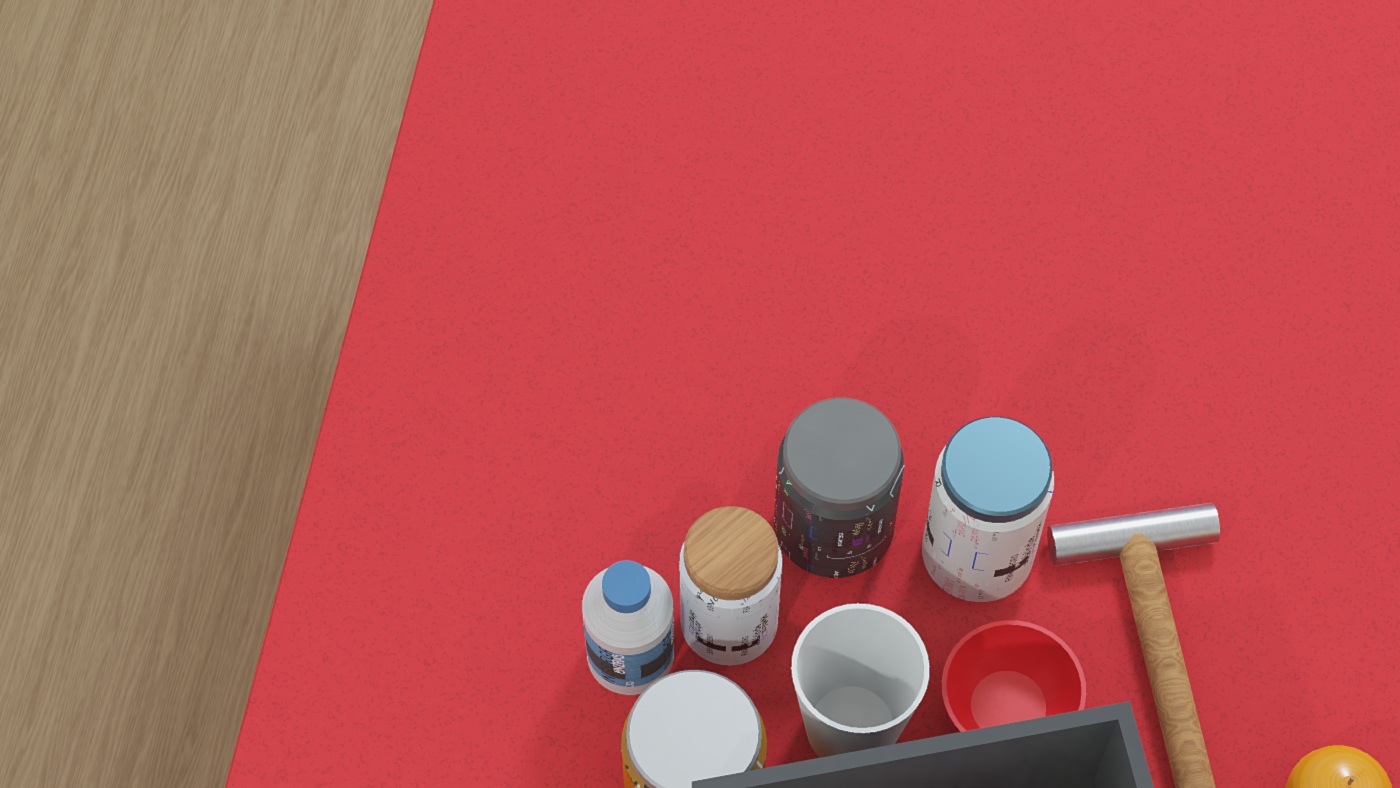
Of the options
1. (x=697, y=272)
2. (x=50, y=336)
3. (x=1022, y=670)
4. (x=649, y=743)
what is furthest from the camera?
(x=50, y=336)

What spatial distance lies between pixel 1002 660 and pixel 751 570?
0.20 m

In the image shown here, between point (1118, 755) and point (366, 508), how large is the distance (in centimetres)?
54.0

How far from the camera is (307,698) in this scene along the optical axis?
5.838ft

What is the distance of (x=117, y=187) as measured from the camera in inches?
111.61

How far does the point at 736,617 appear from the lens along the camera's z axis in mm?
1710

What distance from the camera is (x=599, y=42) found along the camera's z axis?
2.01 m

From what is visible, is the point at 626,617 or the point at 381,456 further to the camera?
the point at 381,456

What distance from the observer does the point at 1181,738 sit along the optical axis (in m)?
1.74

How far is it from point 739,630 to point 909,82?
0.47 metres

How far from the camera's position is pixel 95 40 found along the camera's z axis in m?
2.92

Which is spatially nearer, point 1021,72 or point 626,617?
point 626,617

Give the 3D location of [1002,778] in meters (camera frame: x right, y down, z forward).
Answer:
(0.182, 0.232, 1.653)

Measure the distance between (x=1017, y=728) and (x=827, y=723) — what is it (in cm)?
12.7

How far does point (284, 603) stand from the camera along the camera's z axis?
1809 mm

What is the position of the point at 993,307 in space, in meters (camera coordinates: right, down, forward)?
(0.204, -0.060, 1.909)

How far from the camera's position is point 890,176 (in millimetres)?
1957
